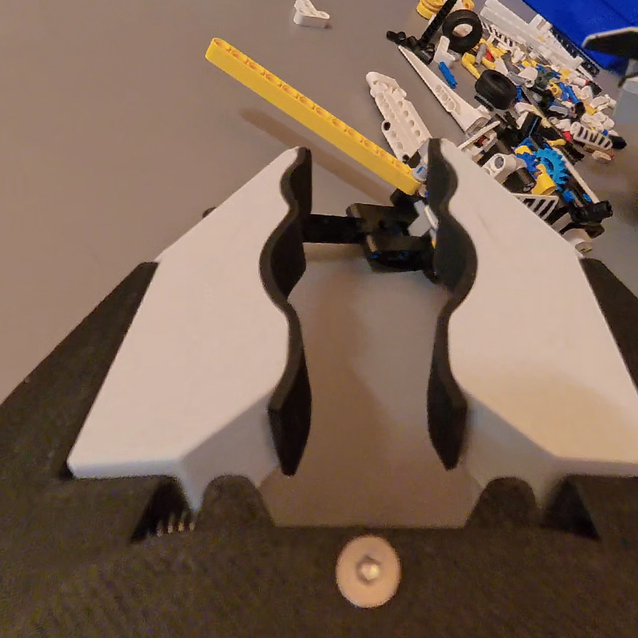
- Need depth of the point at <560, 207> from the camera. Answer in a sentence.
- The point at <560, 207> lies at roughly 235 mm from the camera.
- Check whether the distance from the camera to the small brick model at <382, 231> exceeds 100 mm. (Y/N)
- Y
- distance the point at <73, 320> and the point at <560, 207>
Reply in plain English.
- Straight-line distance, the point at <73, 320> to the point at <560, 207>: 202 mm.
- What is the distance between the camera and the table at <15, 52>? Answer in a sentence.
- From the lens, the table at <15, 52> is about 212 mm away.
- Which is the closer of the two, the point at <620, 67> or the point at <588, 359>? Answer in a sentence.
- From the camera's viewpoint, the closer of the point at <620, 67> and the point at <588, 359> is the point at <588, 359>.
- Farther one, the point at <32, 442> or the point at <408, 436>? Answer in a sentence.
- Between the point at <32, 442> and the point at <408, 436>, the one lying at greater depth is the point at <408, 436>.
